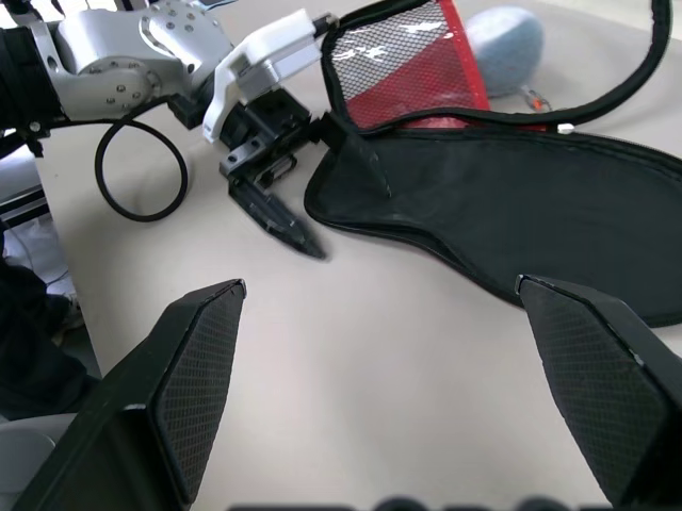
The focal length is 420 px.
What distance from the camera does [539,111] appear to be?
32.9 cm

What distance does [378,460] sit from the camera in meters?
0.189

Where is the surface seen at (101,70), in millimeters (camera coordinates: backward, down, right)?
(-257, -115, -145)

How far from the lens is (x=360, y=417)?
0.201 metres

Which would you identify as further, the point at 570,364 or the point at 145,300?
the point at 145,300

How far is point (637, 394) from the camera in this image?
0.063 meters

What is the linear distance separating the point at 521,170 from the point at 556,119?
5.9cm

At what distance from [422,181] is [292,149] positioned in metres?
0.094

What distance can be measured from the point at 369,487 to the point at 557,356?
0.425 ft

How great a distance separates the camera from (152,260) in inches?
10.85

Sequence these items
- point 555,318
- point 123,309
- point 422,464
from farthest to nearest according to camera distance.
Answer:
point 123,309
point 422,464
point 555,318

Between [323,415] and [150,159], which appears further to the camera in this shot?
[150,159]

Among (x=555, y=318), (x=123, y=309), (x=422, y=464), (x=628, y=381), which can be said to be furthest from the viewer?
(x=123, y=309)

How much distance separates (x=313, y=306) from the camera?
0.242 metres

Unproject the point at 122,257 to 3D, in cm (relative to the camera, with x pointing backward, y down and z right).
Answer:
(-27.9, 0.1, -14.3)

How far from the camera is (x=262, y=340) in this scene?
9.09 inches

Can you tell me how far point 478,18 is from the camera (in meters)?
0.347

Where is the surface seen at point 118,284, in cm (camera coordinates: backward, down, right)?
(-26.6, 1.9, -13.8)

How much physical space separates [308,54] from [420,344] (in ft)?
0.600

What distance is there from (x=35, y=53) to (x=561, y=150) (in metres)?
0.347

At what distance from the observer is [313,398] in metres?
0.209

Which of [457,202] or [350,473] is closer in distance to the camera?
[350,473]

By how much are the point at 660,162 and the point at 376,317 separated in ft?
0.735
